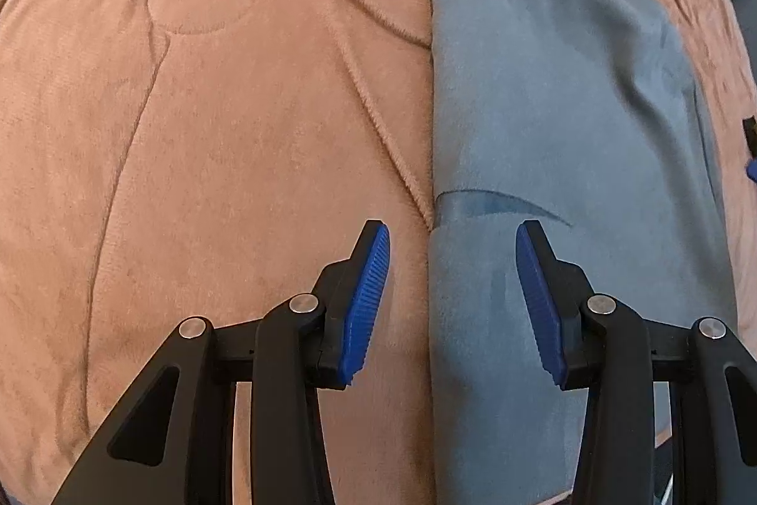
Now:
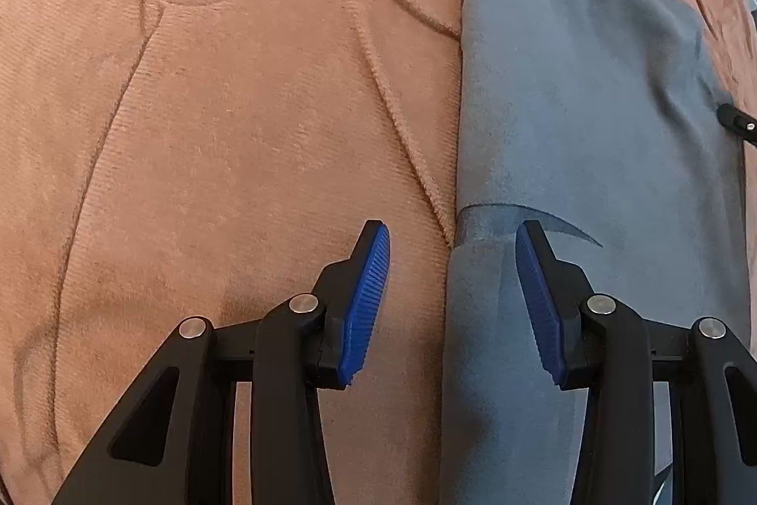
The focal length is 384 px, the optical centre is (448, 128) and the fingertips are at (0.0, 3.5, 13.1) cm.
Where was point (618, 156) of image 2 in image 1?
[585, 147]
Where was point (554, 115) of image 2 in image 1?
[522, 108]
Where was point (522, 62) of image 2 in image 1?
[487, 65]
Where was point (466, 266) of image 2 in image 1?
[444, 250]
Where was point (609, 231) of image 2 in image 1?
[580, 212]
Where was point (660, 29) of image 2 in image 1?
[623, 23]
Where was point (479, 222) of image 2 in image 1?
[452, 206]
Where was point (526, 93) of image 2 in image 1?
[494, 90]
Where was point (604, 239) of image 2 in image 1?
[574, 220]
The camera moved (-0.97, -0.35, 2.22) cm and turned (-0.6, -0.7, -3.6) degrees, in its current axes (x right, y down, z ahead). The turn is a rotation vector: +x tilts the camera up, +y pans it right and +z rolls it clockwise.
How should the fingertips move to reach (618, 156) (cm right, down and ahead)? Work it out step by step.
In image 1: (585, 147)
Lens distortion: too large to triangulate
Estimated depth ≈ 18.5 cm
Right of the camera ≈ 8.8 cm
Down from the camera ≈ 1.4 cm
Offset = (right, down, depth) − fingertips = (8.8, 1.4, 18.5) − (0.0, 3.5, 13.1) = (8.8, -2.1, 5.4) cm
Between the fingers? no
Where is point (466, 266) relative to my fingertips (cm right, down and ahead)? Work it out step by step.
In image 1: (444, 250)
Lens distortion: too large to triangulate
Estimated depth ≈ 12.9 cm
Right of the camera ≈ 0.6 cm
Down from the camera ≈ 4.9 cm
Offset = (right, down, depth) − fingertips = (0.6, 4.9, 12.9) − (0.0, 3.5, 13.1) = (0.6, 1.4, -0.2) cm
Between the fingers? maybe
